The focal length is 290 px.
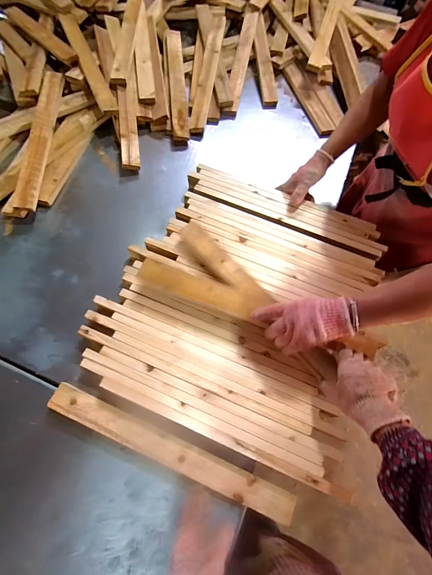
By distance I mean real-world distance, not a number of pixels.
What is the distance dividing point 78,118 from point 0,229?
39.7 centimetres

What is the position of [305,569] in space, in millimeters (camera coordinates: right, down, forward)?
(160, 505, 519)

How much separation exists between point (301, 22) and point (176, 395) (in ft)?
4.302

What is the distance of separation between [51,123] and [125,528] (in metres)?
0.966

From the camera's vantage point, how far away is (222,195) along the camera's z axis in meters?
0.732

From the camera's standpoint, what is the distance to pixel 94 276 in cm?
70.3

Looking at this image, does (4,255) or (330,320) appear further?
(4,255)

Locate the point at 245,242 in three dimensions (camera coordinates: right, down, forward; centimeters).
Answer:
(7.1, -10.8, 69.3)

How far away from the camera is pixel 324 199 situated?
2.663 feet

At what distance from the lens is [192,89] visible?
928 mm

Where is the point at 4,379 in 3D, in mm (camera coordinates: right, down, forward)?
(-422, 183, 577)

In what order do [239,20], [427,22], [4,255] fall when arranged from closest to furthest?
[427,22], [4,255], [239,20]

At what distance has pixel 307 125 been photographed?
2.980 feet

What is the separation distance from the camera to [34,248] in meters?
0.701

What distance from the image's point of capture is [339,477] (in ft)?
3.630

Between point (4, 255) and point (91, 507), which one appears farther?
point (4, 255)

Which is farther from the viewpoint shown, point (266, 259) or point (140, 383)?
point (266, 259)

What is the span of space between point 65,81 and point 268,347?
3.153ft

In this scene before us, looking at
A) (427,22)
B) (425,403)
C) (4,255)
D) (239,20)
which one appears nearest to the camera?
(427,22)

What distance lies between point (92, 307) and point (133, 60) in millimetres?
772

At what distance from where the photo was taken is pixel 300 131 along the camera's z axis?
0.895 metres

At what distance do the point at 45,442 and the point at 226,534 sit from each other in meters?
0.378

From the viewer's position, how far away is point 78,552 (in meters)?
0.497
